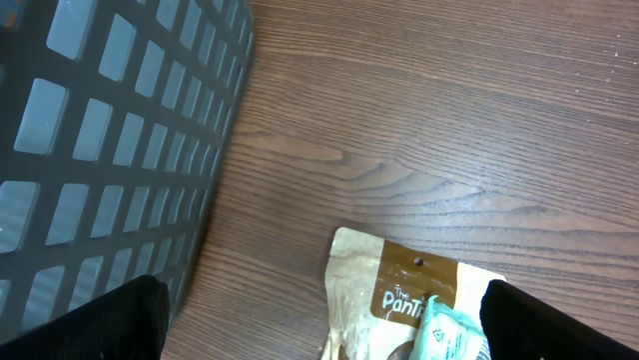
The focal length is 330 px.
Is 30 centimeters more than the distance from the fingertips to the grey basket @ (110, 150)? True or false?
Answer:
True
